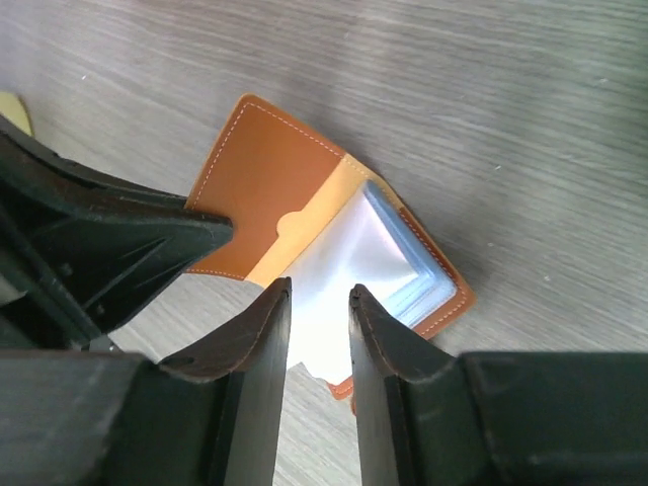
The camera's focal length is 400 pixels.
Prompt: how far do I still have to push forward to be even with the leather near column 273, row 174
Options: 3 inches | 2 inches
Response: 3 inches

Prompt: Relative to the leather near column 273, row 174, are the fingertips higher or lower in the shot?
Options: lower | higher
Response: lower

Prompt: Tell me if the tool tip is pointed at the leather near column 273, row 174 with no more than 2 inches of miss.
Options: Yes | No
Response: Yes

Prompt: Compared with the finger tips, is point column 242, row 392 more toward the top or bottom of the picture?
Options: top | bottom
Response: bottom

